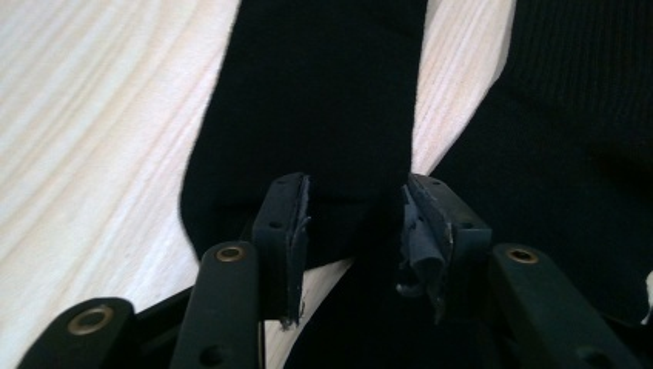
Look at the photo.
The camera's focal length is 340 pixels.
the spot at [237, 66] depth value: 5.3 inches
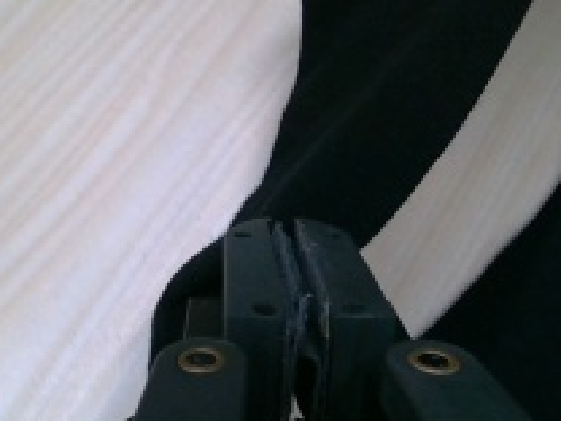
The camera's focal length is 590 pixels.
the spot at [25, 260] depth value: 7.6 inches
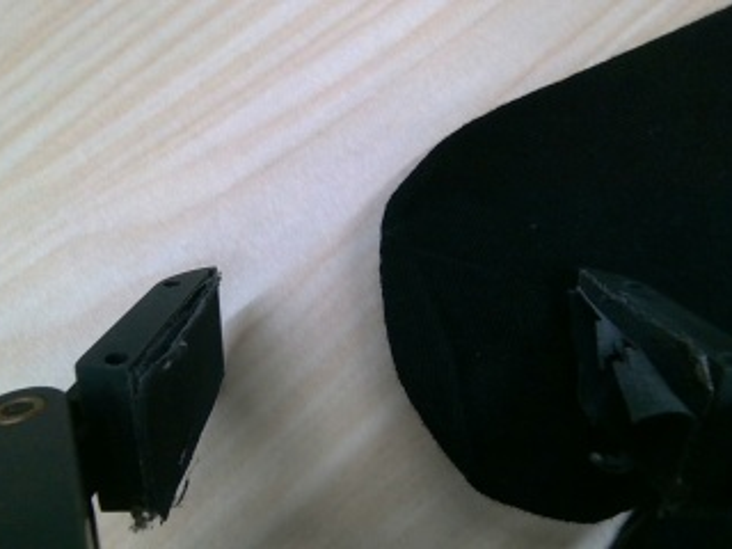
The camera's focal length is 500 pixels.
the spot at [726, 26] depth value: 4.4 inches
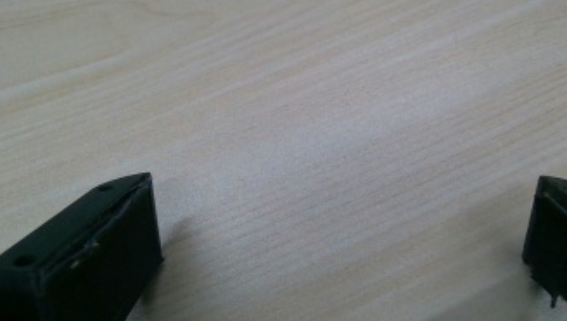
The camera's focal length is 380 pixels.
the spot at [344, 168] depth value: 4.3 inches
